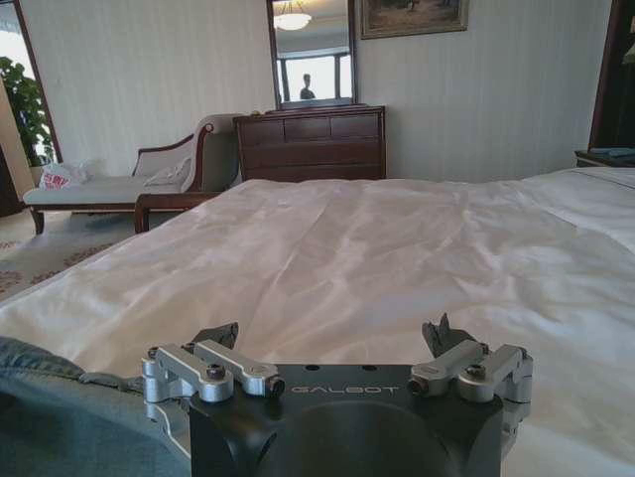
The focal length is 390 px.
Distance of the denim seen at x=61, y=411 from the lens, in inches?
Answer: Approximately 14.4 inches
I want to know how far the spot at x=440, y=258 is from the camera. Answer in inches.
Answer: Approximately 29.1 inches
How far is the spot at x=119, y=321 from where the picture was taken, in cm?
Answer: Approximately 57.9 centimetres
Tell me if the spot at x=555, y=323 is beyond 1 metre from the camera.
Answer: No
